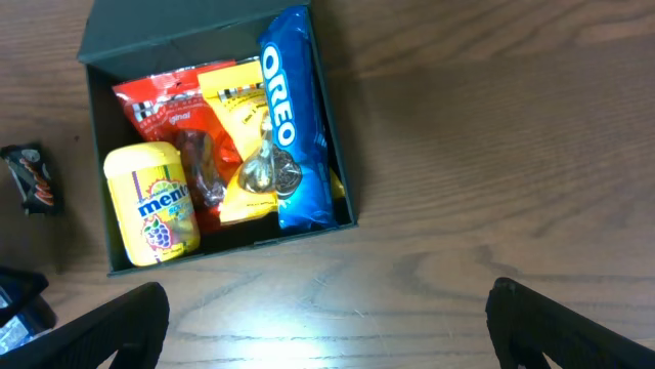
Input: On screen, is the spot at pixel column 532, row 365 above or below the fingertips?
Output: In the picture, the spot at pixel column 532, row 365 is below the fingertips.
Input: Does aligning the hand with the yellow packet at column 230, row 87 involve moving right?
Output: No
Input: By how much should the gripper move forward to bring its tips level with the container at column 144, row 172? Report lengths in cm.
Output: 15.4 cm forward.
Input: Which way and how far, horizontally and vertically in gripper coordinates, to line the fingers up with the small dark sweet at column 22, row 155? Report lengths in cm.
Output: The gripper should go 30.9 cm left and 4.2 cm down.
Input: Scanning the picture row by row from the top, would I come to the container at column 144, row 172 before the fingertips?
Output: Yes.
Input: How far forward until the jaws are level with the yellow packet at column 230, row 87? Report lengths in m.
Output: Approximately 0.243 m.
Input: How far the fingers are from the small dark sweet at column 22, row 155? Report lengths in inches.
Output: 15.5 in away.
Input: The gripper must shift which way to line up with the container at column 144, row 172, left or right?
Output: Left for the container at column 144, row 172.
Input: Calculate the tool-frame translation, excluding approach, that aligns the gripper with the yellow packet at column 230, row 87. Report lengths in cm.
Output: In the end effector's frame, pointing the fingers straight at the yellow packet at column 230, row 87 calls for a shift of 8.8 cm left and 2.4 cm up.
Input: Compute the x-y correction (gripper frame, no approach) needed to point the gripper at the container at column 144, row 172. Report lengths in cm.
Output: The sideways and vertical offset from the gripper's axis to the container at column 144, row 172 is 13.4 cm left and 2.4 cm down.
